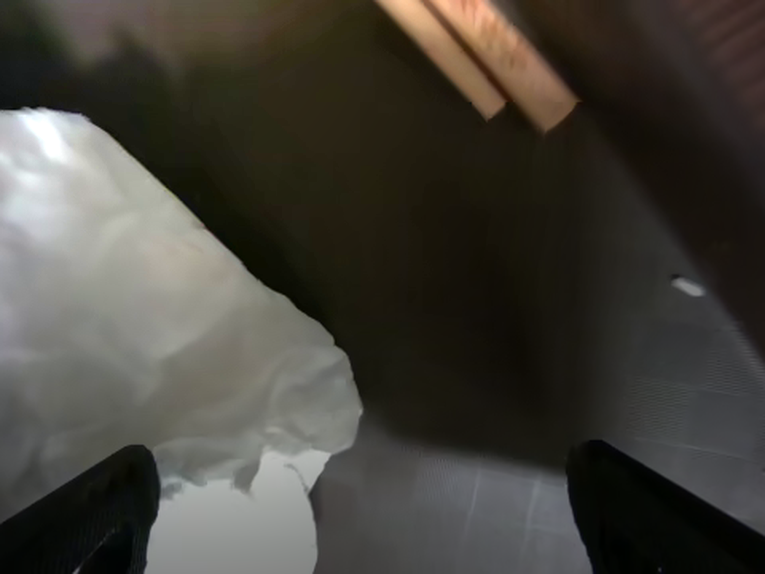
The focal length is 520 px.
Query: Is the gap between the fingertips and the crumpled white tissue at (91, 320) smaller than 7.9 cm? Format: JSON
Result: {"result": true}
